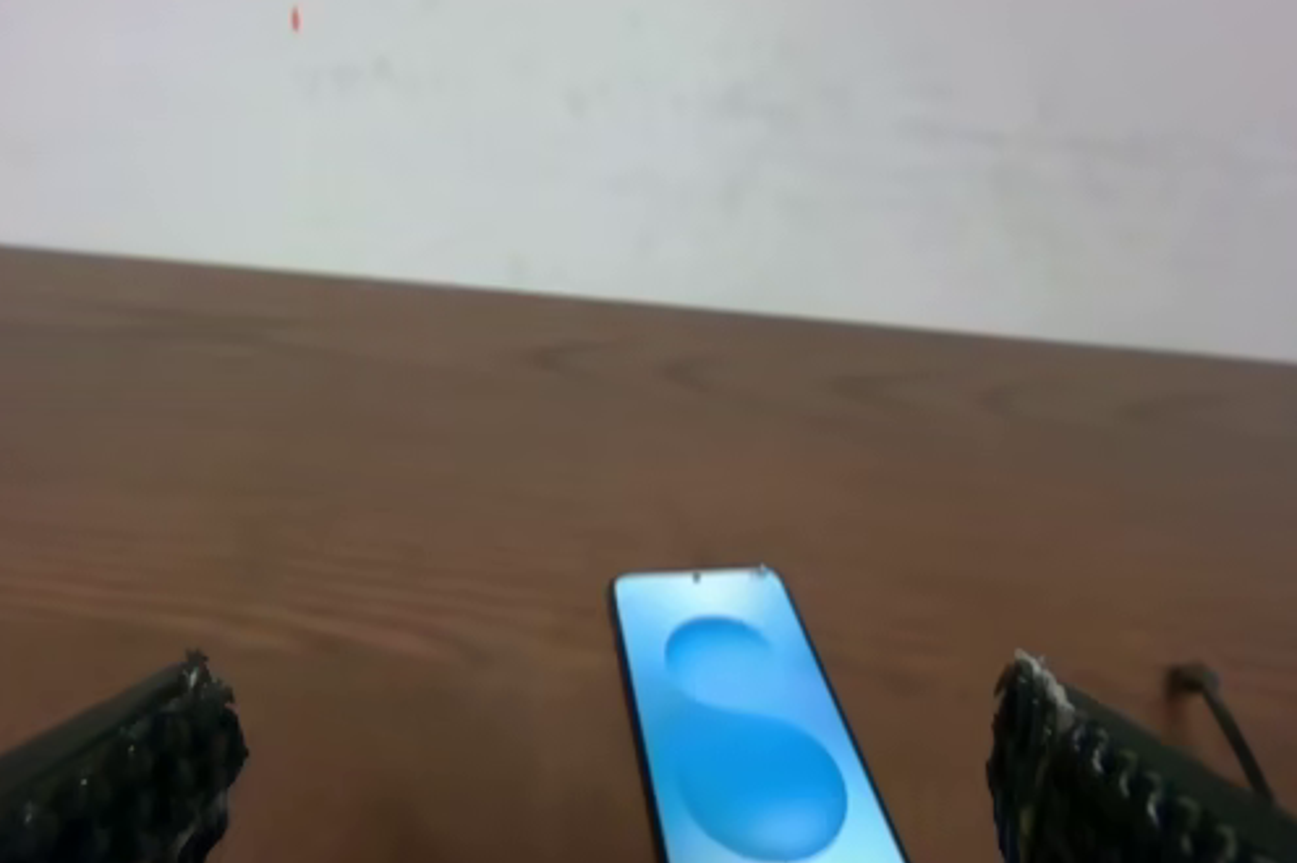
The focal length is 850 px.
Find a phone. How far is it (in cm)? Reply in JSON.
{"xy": [770, 825], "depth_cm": 26.3}
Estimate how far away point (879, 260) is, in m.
0.60
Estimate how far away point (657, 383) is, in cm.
51.6
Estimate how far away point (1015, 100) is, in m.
0.55
